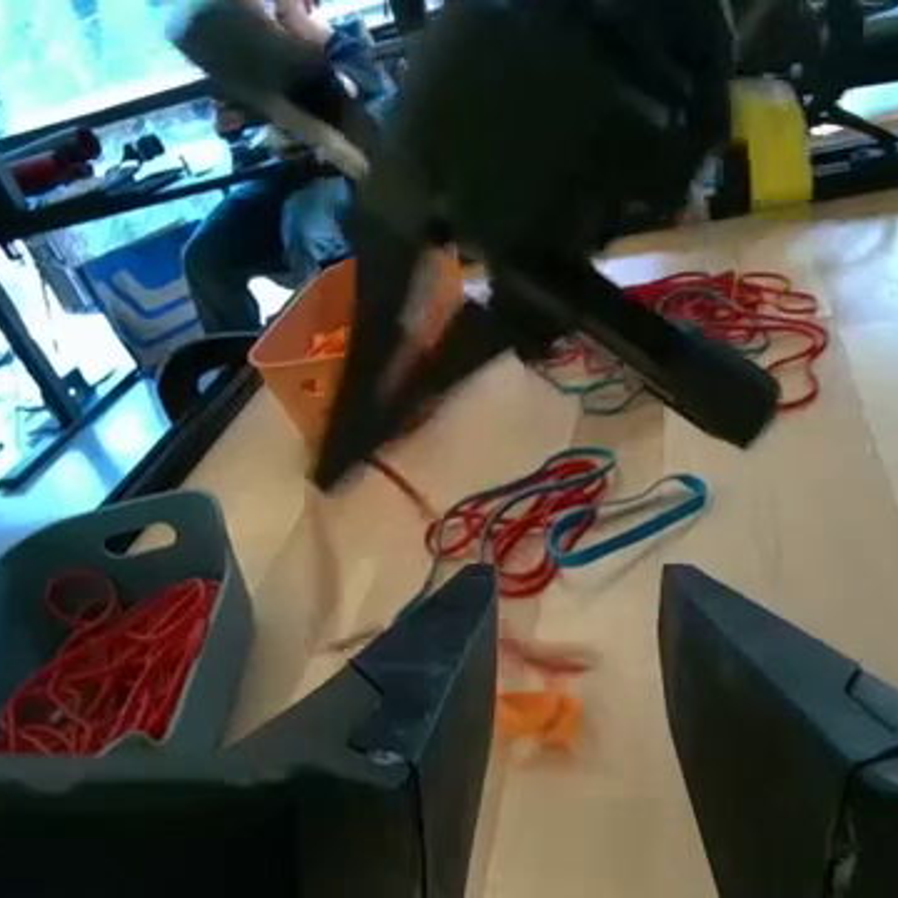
Q1. How should I move — left/right, up/down — so the gripper aims at the slate blue basket seen at (1, 637)? Roughly is fine. Reply in plain English.
A1. In its own frame, the gripper should go toward the slate blue basket seen at (1, 637) by 22 centimetres left and 12 centimetres down.

Q2. What's the approach distance from the fingertips to the slate blue basket seen at (1, 637)? Roughly is fine. Reply in plain English.
A2. The gripper's remaining advance to be level with the slate blue basket seen at (1, 637) is 18 centimetres.

Q3. Looking down from my wrist, is the orange basket seen at (300, 375) off to my left? True or false?
A3. true

Q4. how far ahead of the gripper tips is the orange basket seen at (300, 375) along its axis
Roughly is fine. Reply in plain English.
A4. The approach depth from the fingertips to the orange basket seen at (300, 375) is about 34 centimetres.

